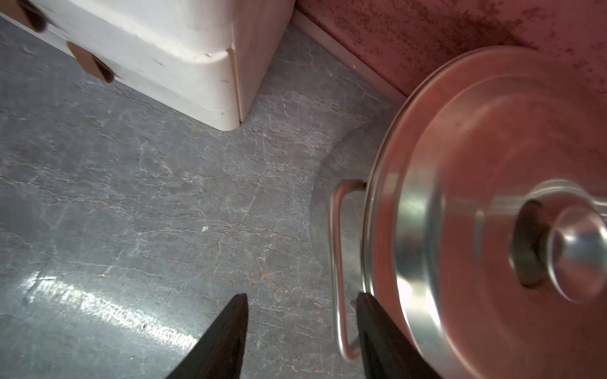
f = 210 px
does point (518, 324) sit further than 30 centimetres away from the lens no
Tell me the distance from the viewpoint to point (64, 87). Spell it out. twenty-three centimetres
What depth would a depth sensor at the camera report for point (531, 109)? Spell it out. fifteen centimetres
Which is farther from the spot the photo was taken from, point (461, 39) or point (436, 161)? point (461, 39)
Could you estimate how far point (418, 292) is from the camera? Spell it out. thirteen centimetres
